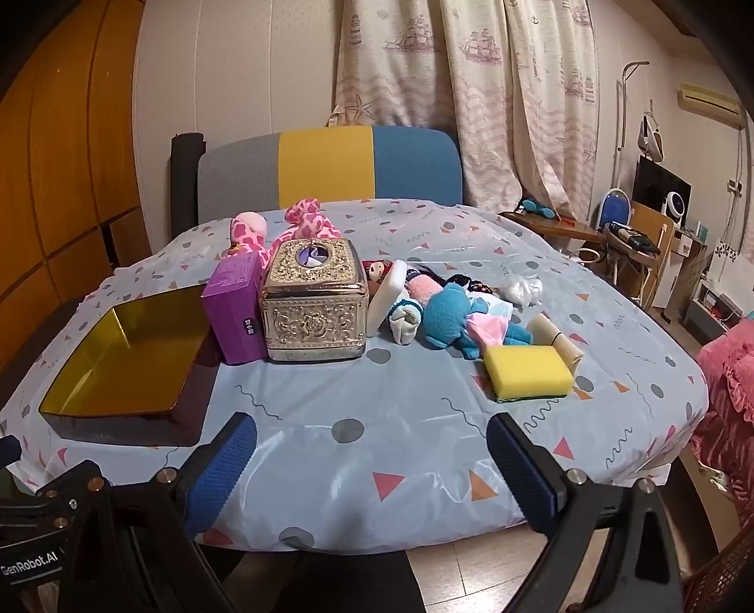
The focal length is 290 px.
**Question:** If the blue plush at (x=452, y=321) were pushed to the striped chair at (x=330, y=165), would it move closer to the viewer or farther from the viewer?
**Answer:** farther

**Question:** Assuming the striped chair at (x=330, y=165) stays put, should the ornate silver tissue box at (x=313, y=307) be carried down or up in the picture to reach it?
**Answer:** up

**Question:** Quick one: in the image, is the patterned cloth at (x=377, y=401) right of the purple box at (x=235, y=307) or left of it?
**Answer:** right

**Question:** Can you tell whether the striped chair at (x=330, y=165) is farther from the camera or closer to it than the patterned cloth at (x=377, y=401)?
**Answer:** farther

